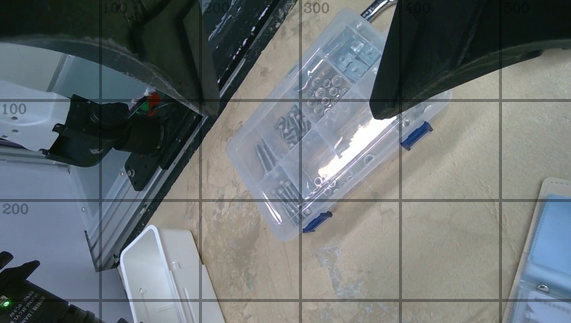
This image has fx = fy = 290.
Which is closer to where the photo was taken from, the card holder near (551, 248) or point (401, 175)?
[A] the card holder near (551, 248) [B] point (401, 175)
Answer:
A
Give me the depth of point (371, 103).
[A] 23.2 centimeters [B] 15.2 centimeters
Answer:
B
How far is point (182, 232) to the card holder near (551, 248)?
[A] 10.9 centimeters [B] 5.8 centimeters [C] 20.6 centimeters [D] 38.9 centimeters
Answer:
D
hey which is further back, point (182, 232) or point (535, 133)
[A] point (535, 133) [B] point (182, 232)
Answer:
B
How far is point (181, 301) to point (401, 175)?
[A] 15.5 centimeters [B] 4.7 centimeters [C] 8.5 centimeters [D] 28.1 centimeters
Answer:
D
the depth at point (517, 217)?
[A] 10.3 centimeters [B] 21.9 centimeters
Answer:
B
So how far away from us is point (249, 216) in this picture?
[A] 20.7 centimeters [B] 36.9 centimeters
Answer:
B
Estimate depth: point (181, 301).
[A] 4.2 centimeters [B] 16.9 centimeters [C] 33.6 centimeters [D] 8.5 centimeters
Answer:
C
